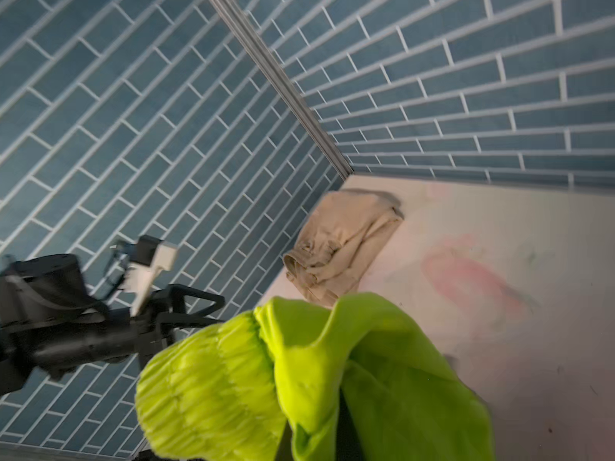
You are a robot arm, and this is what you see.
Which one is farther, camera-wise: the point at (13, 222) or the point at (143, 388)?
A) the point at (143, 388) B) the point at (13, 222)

B) the point at (13, 222)

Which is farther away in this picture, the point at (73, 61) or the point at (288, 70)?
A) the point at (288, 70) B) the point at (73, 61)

A) the point at (288, 70)

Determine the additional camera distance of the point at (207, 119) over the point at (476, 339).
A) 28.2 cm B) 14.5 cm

A) 28.2 cm

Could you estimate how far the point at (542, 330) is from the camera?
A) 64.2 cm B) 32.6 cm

B) 32.6 cm

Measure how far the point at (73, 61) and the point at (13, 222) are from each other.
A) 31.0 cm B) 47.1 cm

A) 31.0 cm

